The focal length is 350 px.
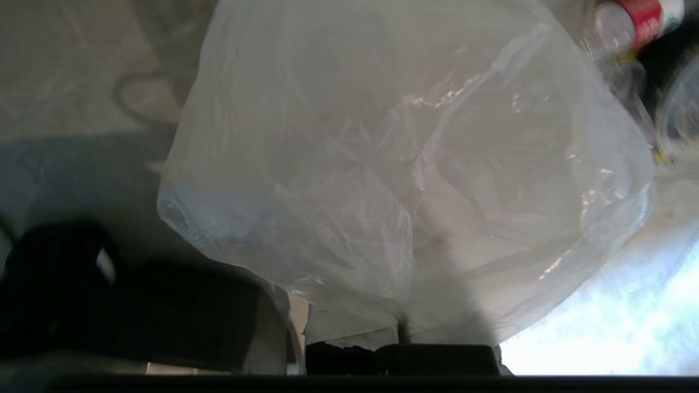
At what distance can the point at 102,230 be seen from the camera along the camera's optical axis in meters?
0.505

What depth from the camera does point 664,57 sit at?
1.477ft

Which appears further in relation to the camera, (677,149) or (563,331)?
(563,331)

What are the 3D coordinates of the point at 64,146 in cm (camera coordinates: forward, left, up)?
(43.0, 35.3, 6.4)

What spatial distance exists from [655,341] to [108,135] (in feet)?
3.948

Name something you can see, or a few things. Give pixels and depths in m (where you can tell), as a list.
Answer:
- trash bag (383, 163)
- red label (639, 16): 0.404 m

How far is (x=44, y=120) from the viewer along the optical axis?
412mm

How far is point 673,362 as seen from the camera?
922 millimetres

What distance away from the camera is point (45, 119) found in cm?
41.2

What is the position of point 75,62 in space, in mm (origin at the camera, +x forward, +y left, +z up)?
(385, 304, 150)

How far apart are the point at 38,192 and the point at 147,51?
0.249m

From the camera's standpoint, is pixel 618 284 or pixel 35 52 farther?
pixel 618 284

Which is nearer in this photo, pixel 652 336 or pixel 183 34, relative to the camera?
pixel 183 34

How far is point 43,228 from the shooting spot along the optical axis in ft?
1.607

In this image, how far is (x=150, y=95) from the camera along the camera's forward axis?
41.2 centimetres

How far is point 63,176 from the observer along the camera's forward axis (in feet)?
1.475

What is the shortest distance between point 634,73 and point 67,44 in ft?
2.293

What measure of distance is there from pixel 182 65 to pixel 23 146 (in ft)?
0.735
